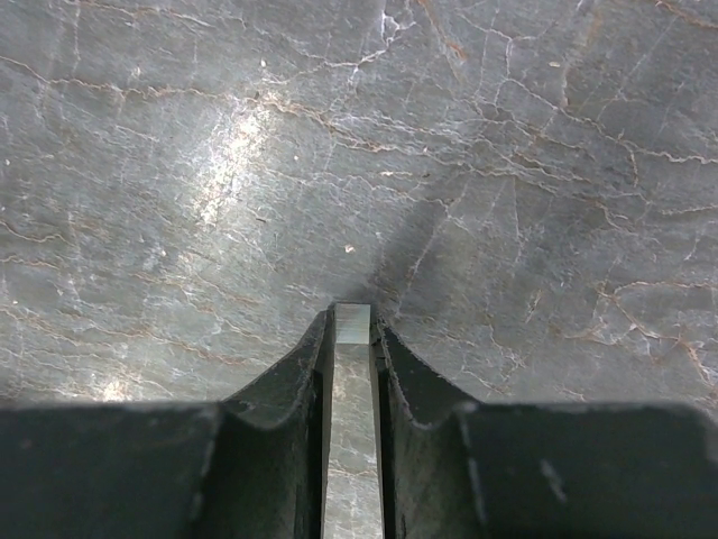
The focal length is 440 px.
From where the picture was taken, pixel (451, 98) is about 133 mm away.
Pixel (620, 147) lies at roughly 134 mm from the camera.
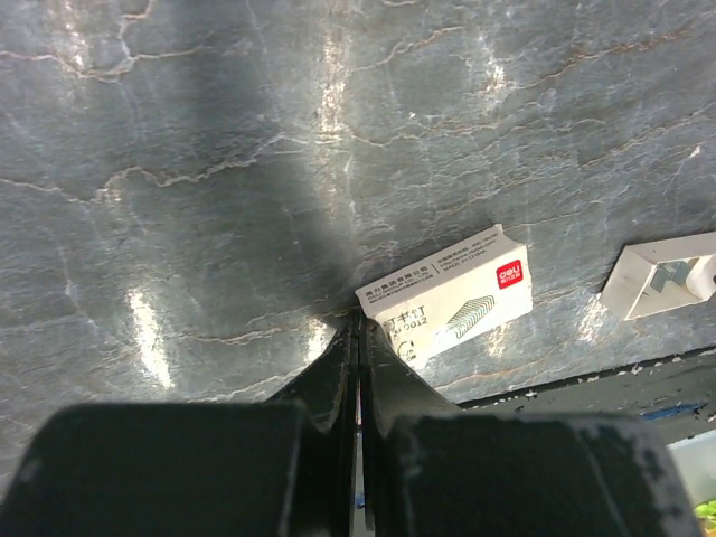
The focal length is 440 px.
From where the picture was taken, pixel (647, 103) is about 134 mm away.
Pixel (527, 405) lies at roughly 229 mm from the camera.
